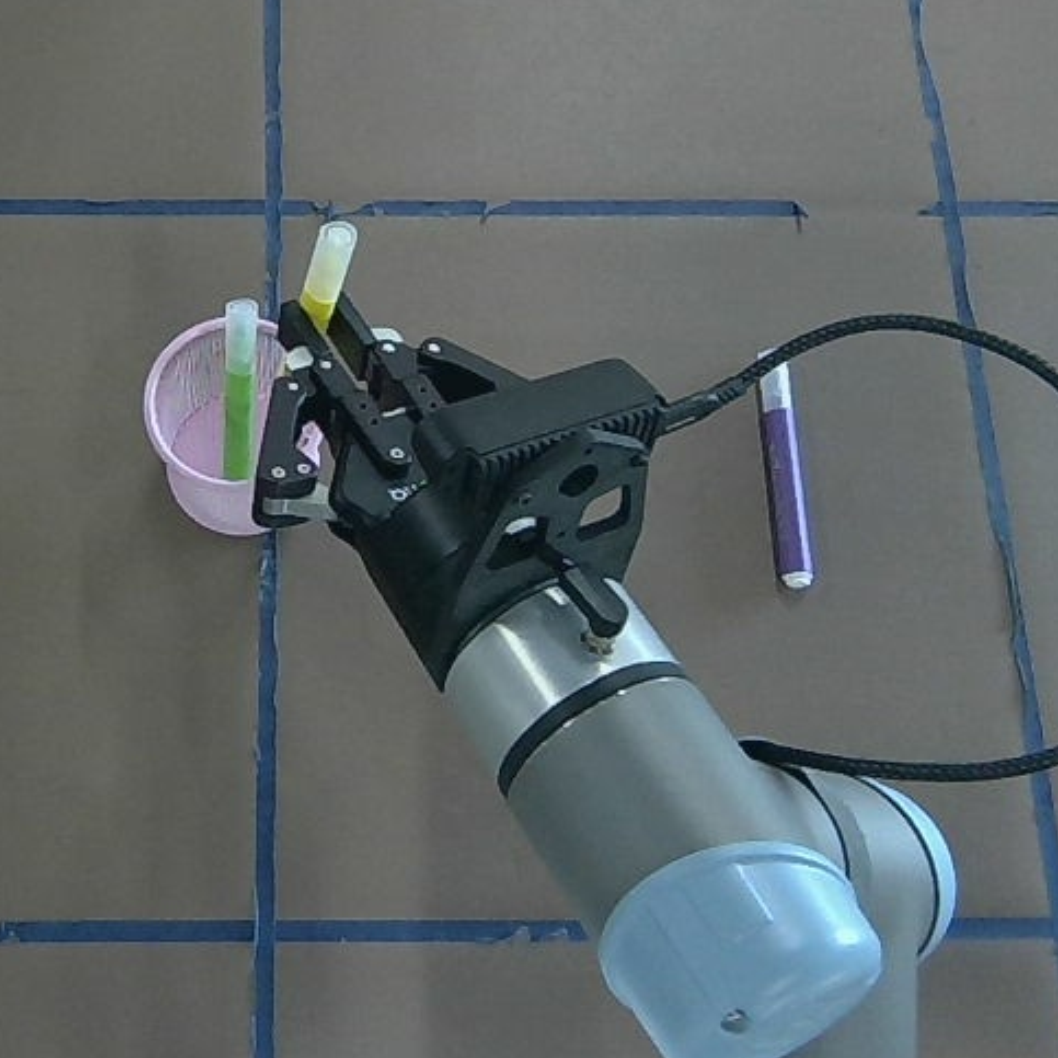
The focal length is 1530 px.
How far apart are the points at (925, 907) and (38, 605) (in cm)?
45.6
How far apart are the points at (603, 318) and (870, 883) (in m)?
0.419
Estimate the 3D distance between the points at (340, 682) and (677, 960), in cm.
36.2
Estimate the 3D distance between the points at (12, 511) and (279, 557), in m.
0.147
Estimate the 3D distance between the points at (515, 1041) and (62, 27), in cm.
62.6
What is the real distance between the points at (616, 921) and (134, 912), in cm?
35.8
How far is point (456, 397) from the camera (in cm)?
63.5
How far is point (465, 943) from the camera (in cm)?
75.8
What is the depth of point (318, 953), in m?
0.755
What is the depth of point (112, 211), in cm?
89.5
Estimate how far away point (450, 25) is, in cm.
94.1
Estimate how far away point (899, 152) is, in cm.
91.6
